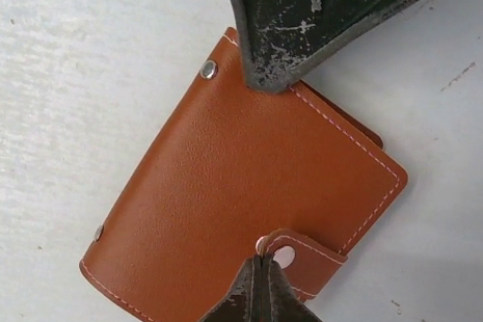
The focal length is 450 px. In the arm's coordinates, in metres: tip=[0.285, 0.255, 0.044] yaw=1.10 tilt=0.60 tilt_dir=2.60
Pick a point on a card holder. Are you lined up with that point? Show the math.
Card holder: at (266, 176)
Where the gripper would land if lowered straight down: (258, 250)
Gap right in the picture ≈ 0.002 m
Gap up in the picture ≈ 0.027 m
Picture right, in the arm's axes = (cos(yaw), sin(yaw)) = (cos(1.10), sin(1.10)) = (0.454, 0.891)
Picture up, in the arm's axes = (-sin(yaw), cos(yaw)) = (-0.891, 0.454)
Move = gap right × picture right + gap up × picture up = 0.002 × (0.454, 0.891) + 0.027 × (-0.891, 0.454) = (-0.023, 0.014) m
New position = tip + move = (0.285, 0.255) + (-0.023, 0.014) = (0.262, 0.269) m
Distance to move = √((-0.023)² + 0.014²) = 0.027 m
Lined up (within 0.02 m)? 0.027 ≥ 0.02, so no
